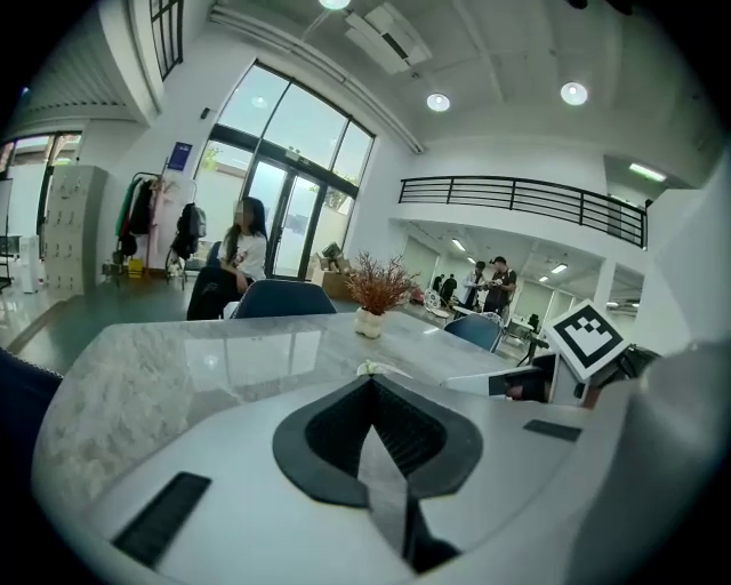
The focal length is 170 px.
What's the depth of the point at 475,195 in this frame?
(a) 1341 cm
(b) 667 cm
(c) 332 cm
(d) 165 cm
c
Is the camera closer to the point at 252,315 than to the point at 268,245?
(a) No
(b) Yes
b
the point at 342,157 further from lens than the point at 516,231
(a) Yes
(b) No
a
